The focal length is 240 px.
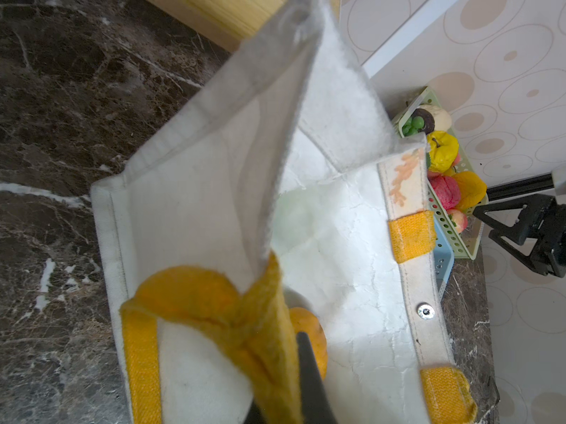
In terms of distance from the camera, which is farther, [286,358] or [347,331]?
[347,331]

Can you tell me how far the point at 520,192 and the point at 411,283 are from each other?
792mm

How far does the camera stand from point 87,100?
0.818 feet

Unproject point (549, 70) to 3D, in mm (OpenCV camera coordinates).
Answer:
(496, -247, 429)

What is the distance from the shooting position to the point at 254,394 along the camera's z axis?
0.064m

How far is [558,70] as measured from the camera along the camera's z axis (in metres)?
0.426

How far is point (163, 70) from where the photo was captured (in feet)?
0.976

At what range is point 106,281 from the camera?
0.732 ft

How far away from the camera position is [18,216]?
0.206m

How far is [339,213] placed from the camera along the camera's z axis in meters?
0.214

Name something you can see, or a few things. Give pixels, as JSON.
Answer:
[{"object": "yellow handle", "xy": [208, 293]}]

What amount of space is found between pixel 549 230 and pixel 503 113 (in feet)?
1.182

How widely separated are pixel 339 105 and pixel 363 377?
0.257 meters

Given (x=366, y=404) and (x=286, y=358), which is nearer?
(x=286, y=358)

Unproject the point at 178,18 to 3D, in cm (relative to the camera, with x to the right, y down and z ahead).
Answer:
(-6.5, -11.3, 14.9)

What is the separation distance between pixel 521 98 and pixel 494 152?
175 mm

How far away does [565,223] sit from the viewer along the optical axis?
0.950 feet

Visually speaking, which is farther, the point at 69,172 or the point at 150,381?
the point at 69,172
